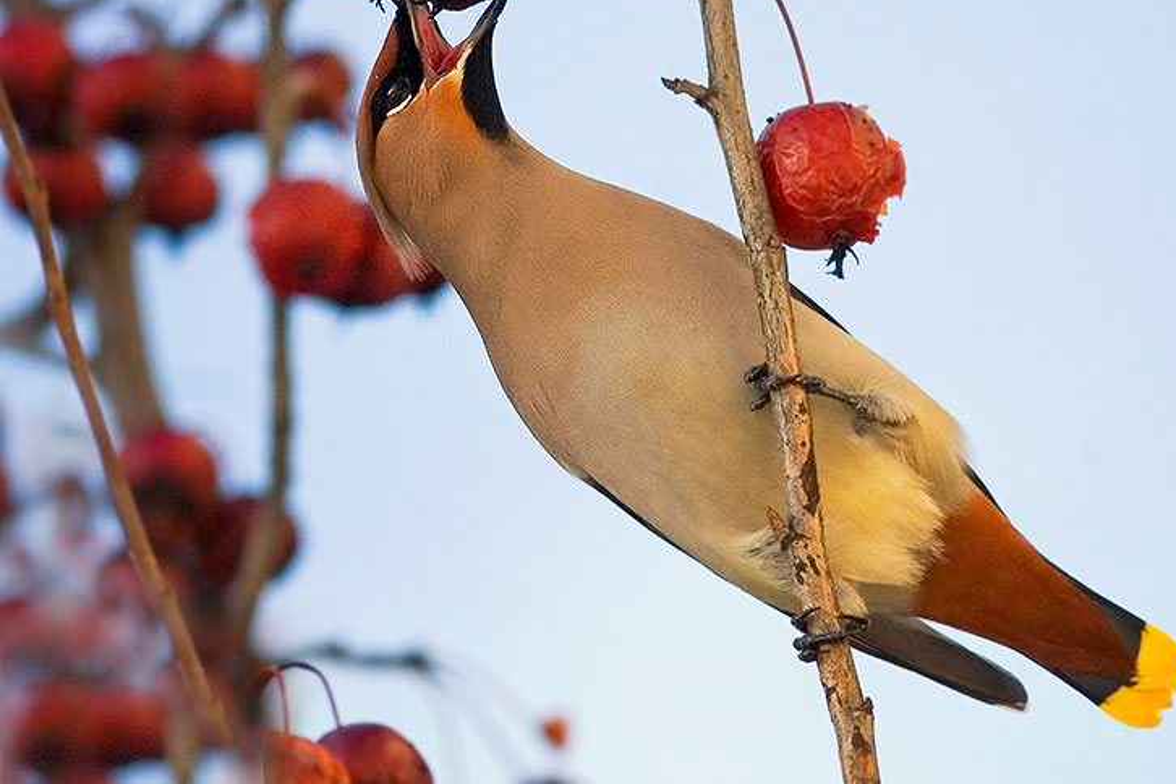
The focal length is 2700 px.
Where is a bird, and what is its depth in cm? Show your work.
Pixel: (687, 391)
Opposite edges: (363, 106), (1154, 721)
Apparent span = √((1154 - 363)² + (721 - 106)²) = 1002 px
Physical span ≈ 18.0 cm
Depth = focal length · physical span / apparent span = 2700 · 18.0 / 1002 = 48.5 cm
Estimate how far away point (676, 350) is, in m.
0.465
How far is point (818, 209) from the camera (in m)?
0.412
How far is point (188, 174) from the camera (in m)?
0.400
